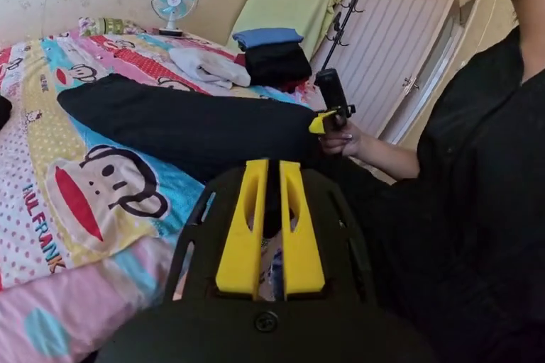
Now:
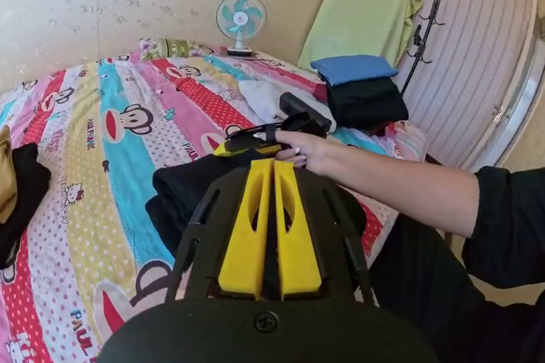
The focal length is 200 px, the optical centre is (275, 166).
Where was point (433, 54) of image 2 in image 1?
[352, 39]
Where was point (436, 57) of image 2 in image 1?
[354, 41]
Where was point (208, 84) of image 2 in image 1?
[142, 52]
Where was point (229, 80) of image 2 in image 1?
[160, 50]
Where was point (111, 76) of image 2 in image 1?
[54, 49]
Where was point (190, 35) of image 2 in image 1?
[126, 15]
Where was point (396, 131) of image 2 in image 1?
[306, 91]
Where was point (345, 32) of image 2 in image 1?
[270, 17]
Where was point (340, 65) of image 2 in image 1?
[257, 34]
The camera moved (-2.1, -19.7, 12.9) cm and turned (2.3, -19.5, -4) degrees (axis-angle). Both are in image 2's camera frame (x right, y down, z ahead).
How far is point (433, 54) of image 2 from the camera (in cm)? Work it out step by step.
Match in image 1: (352, 39)
Lens distortion: too large to triangulate
Depth by eye ~ 154.1 cm
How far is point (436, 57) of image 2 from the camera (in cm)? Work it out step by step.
Match in image 1: (354, 41)
Lens distortion: too large to triangulate
Depth by eye ~ 154.3 cm
